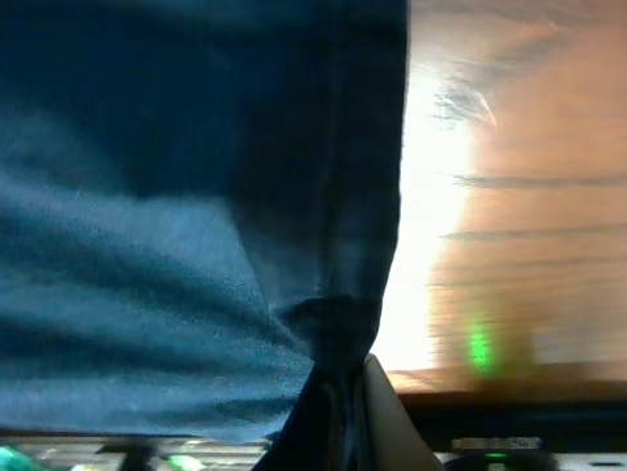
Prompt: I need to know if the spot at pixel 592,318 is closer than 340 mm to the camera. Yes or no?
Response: yes

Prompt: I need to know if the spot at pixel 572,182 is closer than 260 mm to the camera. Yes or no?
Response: yes

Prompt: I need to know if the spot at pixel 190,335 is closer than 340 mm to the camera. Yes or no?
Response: yes

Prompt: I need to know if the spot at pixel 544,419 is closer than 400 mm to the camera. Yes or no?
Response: yes

